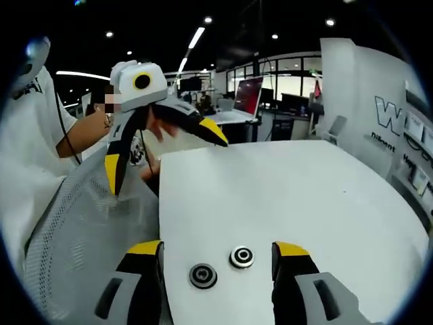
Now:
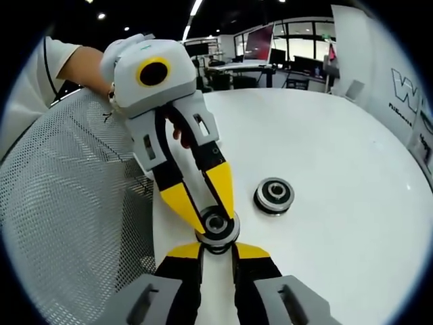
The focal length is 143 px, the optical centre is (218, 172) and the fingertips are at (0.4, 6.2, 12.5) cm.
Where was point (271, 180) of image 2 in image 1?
[240, 248]
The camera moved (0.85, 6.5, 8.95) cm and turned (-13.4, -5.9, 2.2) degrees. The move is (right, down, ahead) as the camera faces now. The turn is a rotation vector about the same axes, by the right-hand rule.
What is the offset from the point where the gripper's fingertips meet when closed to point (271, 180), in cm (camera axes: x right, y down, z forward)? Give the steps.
Match in image 1: (240, 248)
Lens distortion: too large to triangulate
Estimated depth ≈ 15.3 cm
Right of the camera ≈ 6.0 cm
Down from the camera ≈ 0.9 cm
From the fingertips = (right, down, depth) − fingertips = (6.0, 0.9, 15.3) − (0.4, 6.2, 12.5) = (5.6, -5.3, 2.8) cm
Would the fingertips close on that exact spot? no
